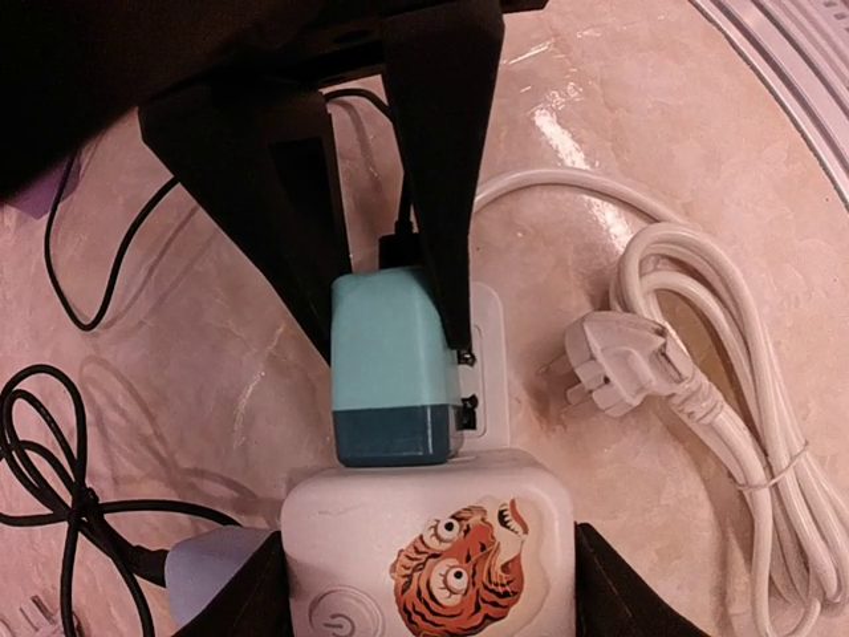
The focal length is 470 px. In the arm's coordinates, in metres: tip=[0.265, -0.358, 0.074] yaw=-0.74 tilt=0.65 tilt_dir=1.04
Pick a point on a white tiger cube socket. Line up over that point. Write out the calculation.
White tiger cube socket: pixel (453, 550)
Where the gripper would land: (431, 551)
Offset right in the image ≈ 0.007 m
Offset up in the image ≈ 0.007 m
Image right, in the arm's axes = (cos(yaw), sin(yaw)) = (cos(-0.74), sin(-0.74)) = (0.738, -0.674)
Image up, in the arm's axes = (-sin(yaw), cos(yaw)) = (0.674, 0.738)
Move = offset right · image right + offset up · image up = 0.007 · (0.738, -0.674) + 0.007 · (0.674, 0.738) = (0.010, 0.000) m
Goal = tip + move = (0.265, -0.358) + (0.010, 0.000) = (0.275, -0.358) m
Distance to move = √(0.010² + 0.000²) = 0.010 m
Lined up to begin with (within 0.02 m)? 0.010 < 0.02, so yes
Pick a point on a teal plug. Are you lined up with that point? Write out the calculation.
Teal plug: pixel (393, 364)
Where the gripper would land: (431, 551)
Offset right in the image ≈ -0.007 m
Offset up in the image ≈ 0.042 m
Image right, in the arm's axes = (cos(yaw), sin(yaw)) = (cos(-0.74), sin(-0.74)) = (0.738, -0.674)
Image up, in the arm's axes = (-sin(yaw), cos(yaw)) = (0.674, 0.738)
Move = offset right · image right + offset up · image up = -0.007 · (0.738, -0.674) + 0.042 · (0.674, 0.738) = (0.023, 0.036) m
Goal = tip + move = (0.265, -0.358) + (0.023, 0.036) = (0.288, -0.322) m
Distance to move = √(0.023² + 0.036²) = 0.043 m
Lined up (within 0.02 m)? 0.043 ≥ 0.02, so no
